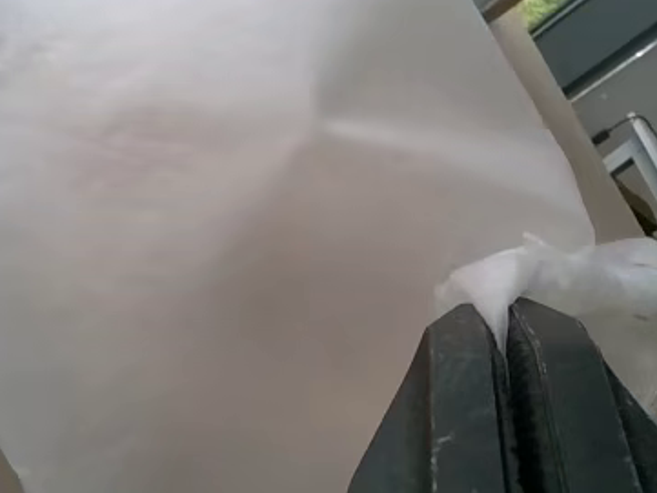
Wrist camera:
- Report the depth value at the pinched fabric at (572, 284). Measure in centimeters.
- 10.0 centimeters.
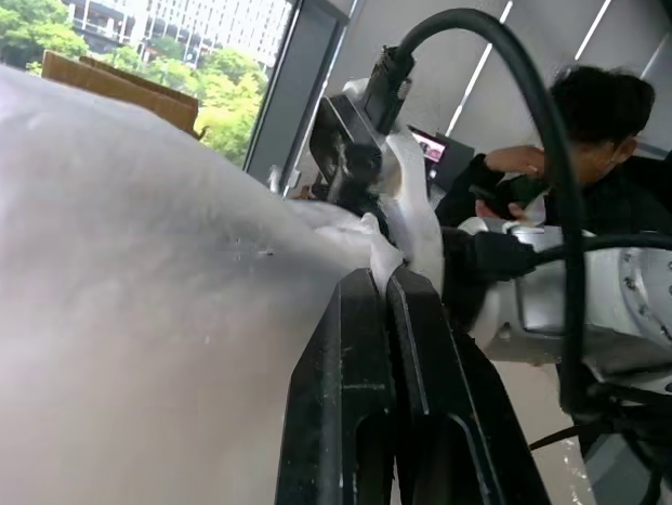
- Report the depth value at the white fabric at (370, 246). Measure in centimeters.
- 10.6 centimeters.
